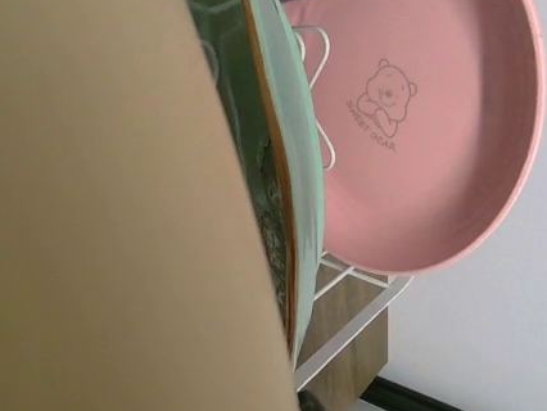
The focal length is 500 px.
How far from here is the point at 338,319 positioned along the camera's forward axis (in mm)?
545

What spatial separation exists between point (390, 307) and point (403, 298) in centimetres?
2.6

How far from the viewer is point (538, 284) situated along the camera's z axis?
528 millimetres

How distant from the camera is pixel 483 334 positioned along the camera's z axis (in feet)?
1.932

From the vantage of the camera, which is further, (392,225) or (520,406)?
(520,406)

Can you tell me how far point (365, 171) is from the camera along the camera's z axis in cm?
30.9

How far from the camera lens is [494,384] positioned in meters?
0.604

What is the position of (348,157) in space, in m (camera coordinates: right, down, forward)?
(0.046, -0.029, 0.313)

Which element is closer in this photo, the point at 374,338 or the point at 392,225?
the point at 392,225

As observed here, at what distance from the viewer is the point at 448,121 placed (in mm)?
267

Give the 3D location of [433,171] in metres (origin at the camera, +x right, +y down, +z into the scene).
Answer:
(0.087, -0.018, 0.279)

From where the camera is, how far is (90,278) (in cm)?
6.4

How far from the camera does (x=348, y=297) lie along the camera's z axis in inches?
21.82

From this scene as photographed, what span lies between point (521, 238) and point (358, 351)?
22.1 cm

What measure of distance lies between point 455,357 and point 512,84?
482 mm

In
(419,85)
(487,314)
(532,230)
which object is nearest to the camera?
(419,85)

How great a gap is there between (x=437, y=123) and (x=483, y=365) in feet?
1.440
